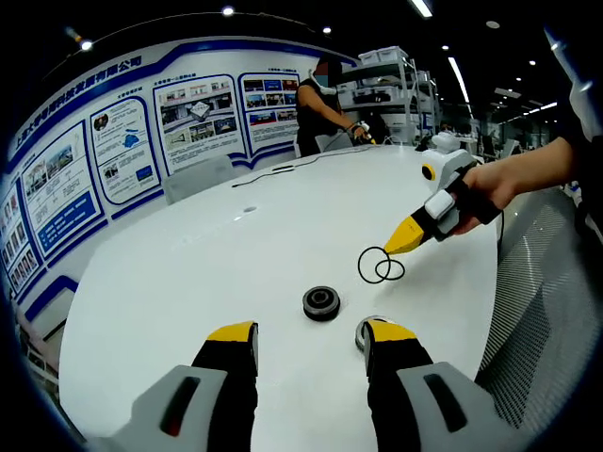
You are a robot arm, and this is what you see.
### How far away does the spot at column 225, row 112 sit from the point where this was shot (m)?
~1.809 metres

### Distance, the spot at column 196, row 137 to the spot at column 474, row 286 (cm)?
~231.4 centimetres

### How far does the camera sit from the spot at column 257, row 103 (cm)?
~201.2 centimetres

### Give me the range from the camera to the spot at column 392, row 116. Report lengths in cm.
~305.7 centimetres

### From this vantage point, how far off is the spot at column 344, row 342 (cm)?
~18.1 centimetres

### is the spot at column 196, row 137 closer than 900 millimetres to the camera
no

